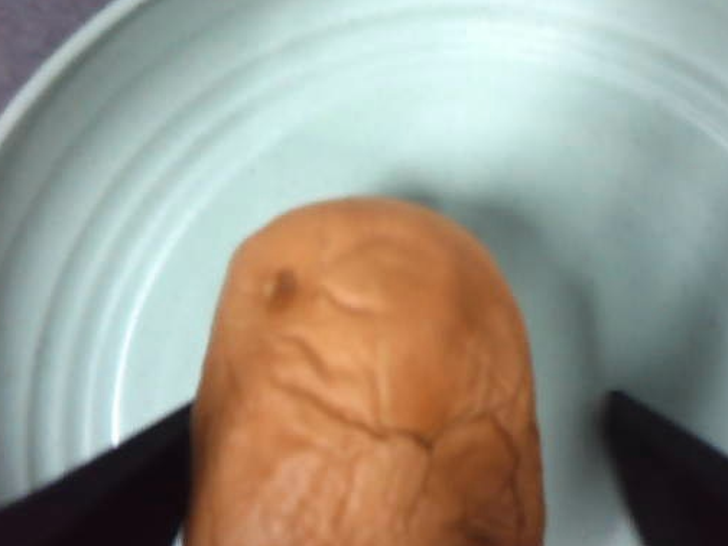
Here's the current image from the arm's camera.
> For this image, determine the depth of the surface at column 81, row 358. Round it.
Around 14 centimeters.
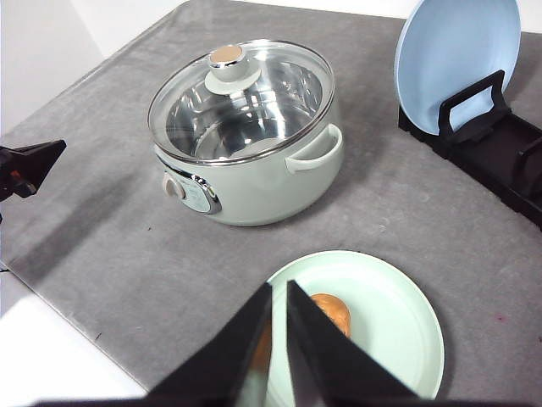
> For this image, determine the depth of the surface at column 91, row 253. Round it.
Around 55 centimeters.
